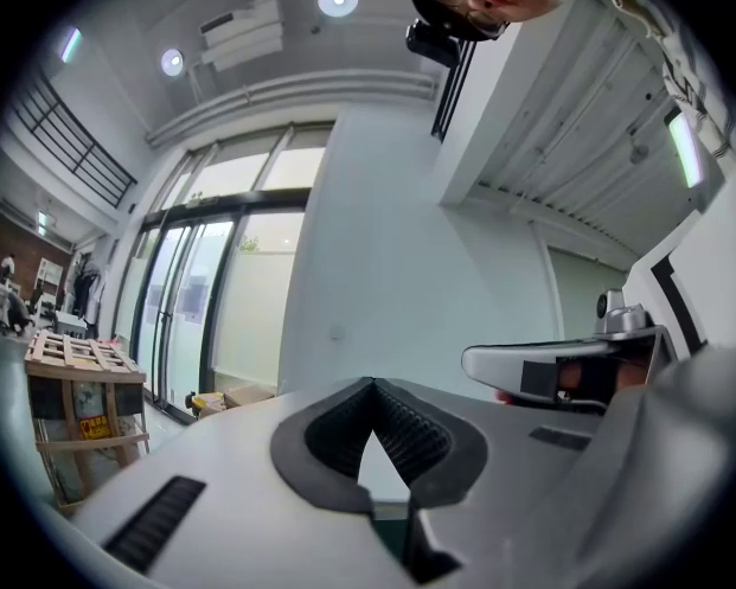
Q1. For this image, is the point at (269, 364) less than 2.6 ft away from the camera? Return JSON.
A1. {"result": false}

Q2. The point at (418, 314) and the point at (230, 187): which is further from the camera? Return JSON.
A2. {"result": "point at (230, 187)"}

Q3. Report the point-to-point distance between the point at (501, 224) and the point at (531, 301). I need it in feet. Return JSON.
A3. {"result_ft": 2.6}

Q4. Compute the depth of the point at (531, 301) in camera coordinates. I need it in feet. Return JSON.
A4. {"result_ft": 4.1}

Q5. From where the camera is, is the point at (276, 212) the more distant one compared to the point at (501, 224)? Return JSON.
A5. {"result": true}

